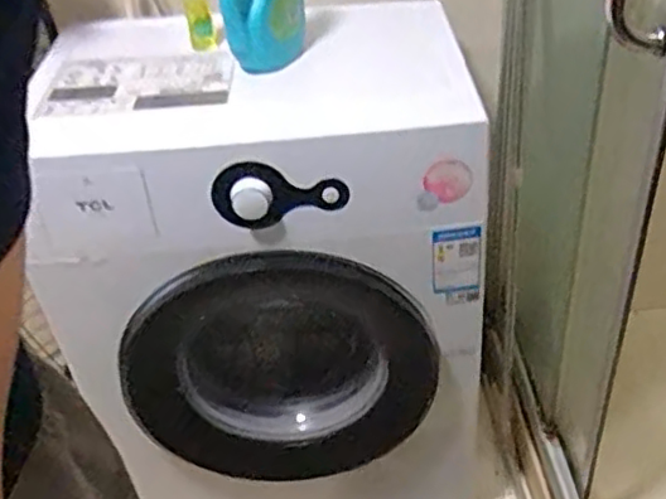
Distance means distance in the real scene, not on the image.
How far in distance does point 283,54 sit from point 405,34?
0.213 meters

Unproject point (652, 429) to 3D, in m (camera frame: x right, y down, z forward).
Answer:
(0.709, 0.400, 1.606)

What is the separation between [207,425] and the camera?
1199 mm

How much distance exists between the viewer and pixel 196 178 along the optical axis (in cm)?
93.1

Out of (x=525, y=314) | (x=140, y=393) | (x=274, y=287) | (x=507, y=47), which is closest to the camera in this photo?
(x=274, y=287)

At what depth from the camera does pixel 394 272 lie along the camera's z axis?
3.335 ft

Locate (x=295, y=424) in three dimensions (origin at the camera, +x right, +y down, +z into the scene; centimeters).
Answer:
(-5.7, 27.3, 119.3)

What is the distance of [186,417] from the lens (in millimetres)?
1196

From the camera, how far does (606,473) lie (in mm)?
1566

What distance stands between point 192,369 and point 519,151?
685 millimetres

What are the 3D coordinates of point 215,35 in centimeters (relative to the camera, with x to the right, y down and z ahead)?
(-17.1, -31.5, 114.0)

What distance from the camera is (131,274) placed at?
105.7 centimetres

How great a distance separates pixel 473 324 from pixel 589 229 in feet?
1.137

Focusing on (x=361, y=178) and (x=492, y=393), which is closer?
(x=361, y=178)

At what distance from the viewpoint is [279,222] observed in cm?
96.2

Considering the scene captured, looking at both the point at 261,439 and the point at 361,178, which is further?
the point at 261,439

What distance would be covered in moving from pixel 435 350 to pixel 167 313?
384mm

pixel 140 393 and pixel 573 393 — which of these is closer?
pixel 140 393

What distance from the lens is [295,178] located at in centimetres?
93.9

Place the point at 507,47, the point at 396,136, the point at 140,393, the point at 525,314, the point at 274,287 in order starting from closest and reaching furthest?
the point at 396,136, the point at 274,287, the point at 140,393, the point at 507,47, the point at 525,314

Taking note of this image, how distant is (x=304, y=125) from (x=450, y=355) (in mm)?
407

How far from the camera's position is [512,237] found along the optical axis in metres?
1.429

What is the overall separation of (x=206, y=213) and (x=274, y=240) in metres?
0.090
